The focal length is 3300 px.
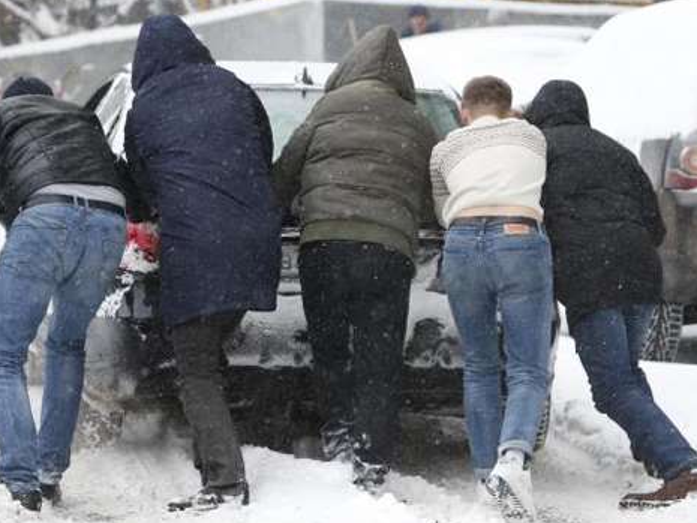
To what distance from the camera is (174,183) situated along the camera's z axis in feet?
38.1

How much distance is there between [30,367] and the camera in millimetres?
16579

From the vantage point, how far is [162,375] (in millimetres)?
12243

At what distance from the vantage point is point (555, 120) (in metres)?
12.7

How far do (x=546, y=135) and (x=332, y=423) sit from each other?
1.37 metres

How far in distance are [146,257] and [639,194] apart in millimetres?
1891

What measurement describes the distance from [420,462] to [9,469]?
324cm

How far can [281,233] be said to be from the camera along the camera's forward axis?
12.1 meters

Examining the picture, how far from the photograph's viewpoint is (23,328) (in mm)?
11328

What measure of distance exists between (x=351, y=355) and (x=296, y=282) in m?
0.44

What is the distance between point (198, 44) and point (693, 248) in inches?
214

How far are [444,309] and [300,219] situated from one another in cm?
71

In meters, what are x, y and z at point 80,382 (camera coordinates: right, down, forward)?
(-0.97, 0.44, 11.97)

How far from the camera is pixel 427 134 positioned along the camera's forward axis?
12499mm

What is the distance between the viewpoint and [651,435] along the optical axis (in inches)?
475

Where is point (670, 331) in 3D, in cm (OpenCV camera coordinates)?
(172, 38, 1766)

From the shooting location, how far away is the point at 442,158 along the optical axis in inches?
477

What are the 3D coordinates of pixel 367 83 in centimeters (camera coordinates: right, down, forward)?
(7, -68, 1254)
